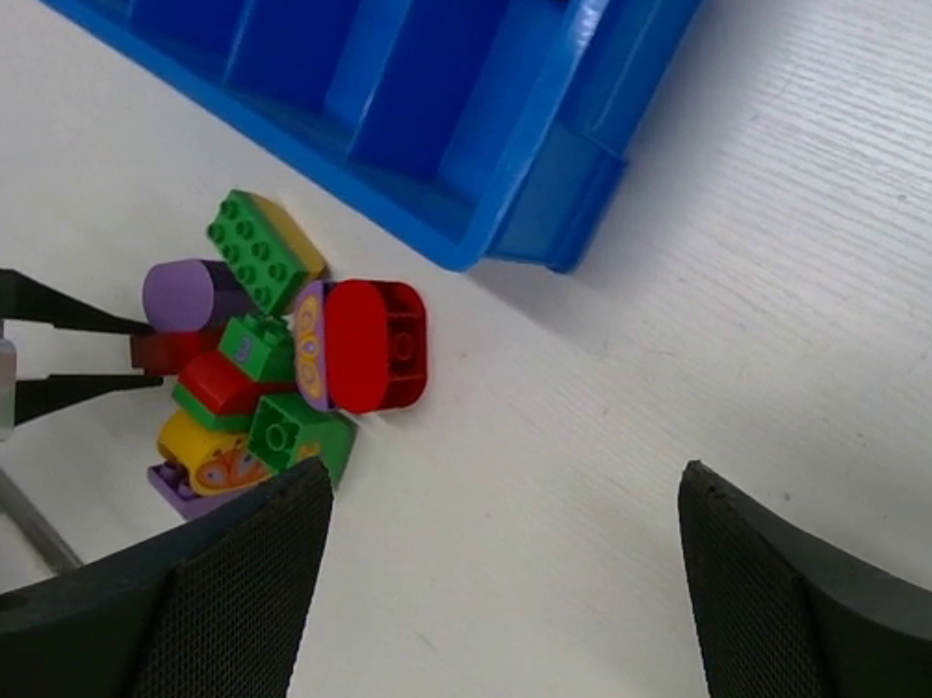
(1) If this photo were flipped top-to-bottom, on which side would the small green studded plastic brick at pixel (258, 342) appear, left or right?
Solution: left
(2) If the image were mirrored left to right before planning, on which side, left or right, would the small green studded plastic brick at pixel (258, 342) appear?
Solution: right
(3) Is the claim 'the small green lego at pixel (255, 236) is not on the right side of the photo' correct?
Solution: yes
